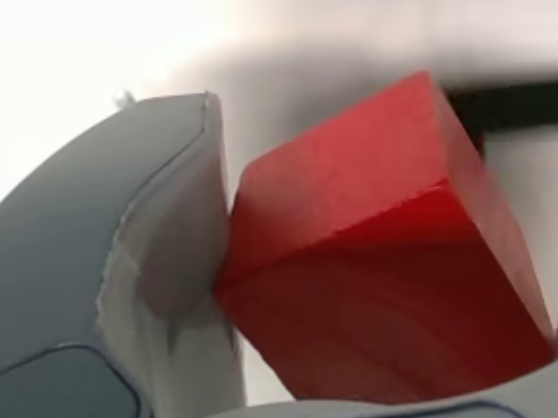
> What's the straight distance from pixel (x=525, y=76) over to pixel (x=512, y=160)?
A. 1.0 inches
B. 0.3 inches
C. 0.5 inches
A. 1.0 inches
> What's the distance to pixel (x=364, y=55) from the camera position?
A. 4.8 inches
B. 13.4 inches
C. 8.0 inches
C. 8.0 inches
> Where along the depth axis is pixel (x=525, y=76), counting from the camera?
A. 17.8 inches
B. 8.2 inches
B. 8.2 inches
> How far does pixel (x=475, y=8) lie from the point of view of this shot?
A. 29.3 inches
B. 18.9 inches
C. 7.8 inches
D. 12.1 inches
C. 7.8 inches
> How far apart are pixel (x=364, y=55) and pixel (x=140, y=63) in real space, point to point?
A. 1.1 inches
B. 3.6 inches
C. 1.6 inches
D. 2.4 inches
D. 2.4 inches
